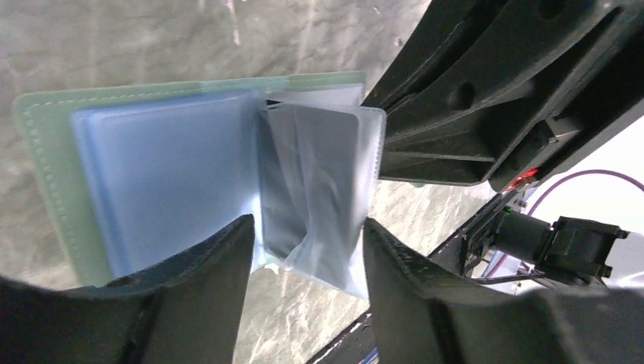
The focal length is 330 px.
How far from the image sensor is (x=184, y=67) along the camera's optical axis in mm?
129

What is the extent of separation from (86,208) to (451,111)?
135 millimetres

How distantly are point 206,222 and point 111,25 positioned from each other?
85 mm

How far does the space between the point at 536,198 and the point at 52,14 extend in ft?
2.475

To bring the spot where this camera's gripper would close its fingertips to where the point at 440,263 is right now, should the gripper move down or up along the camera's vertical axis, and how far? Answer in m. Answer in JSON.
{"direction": "down", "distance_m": 0.077}

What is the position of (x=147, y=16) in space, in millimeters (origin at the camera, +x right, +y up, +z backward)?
(-62, 60, -116)

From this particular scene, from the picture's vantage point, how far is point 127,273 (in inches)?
5.26

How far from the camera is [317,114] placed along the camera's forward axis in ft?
0.421

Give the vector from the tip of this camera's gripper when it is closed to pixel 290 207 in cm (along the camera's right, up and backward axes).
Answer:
(-0.8, 0.6, -0.5)

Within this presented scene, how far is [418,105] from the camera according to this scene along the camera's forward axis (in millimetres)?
117

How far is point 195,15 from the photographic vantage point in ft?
0.414

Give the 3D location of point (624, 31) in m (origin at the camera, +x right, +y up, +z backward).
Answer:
(0.079, 0.040, -0.084)

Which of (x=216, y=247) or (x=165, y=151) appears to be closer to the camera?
(x=216, y=247)

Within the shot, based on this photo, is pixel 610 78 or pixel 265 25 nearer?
pixel 610 78

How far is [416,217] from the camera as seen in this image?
31.0 cm

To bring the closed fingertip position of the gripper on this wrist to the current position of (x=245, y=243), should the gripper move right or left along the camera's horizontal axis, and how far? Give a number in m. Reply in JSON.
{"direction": "left", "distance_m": 0.024}

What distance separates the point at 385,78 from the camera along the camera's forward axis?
0.422 feet

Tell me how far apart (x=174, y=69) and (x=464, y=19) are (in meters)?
0.106

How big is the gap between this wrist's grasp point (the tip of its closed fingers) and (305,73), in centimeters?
7.8

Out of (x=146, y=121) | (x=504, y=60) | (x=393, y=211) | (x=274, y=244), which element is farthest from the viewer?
(x=393, y=211)

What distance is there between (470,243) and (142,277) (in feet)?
1.365

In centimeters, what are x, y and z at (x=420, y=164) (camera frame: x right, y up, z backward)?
(4.7, 0.9, -15.7)

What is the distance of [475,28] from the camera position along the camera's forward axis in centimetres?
10.5

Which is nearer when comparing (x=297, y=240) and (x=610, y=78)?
(x=610, y=78)

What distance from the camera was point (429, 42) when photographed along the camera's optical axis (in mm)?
114

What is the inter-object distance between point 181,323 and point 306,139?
0.280ft

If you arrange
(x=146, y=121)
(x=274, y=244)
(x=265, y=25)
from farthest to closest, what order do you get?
(x=274, y=244)
(x=265, y=25)
(x=146, y=121)
